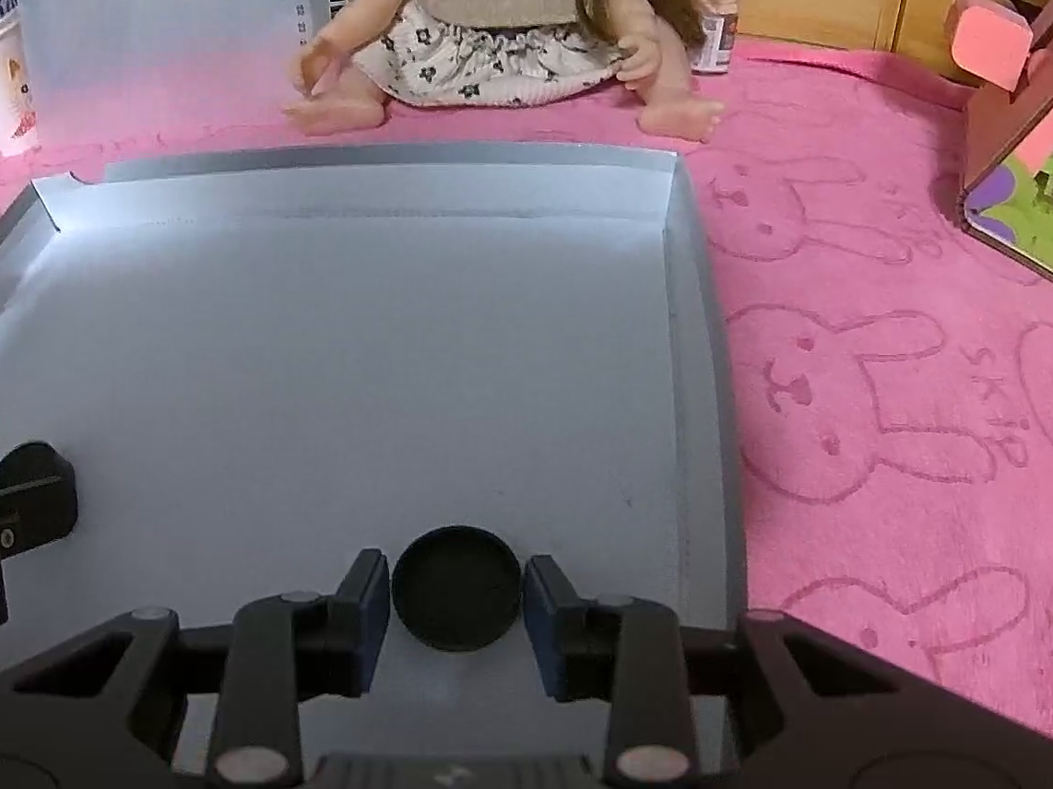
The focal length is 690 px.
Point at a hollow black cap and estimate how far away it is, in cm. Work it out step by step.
Location: (456, 586)
Opposite edges: (457, 525), (457, 652)
Span in pixels = 652 - 525 = 127 px
True span ~ 3.4 cm
Depth = focal length * true span / span in pixels = 690 * 3.4 / 127 = 18.5 cm
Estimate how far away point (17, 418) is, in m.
0.228
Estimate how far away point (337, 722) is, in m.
0.159
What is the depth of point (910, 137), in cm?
29.5
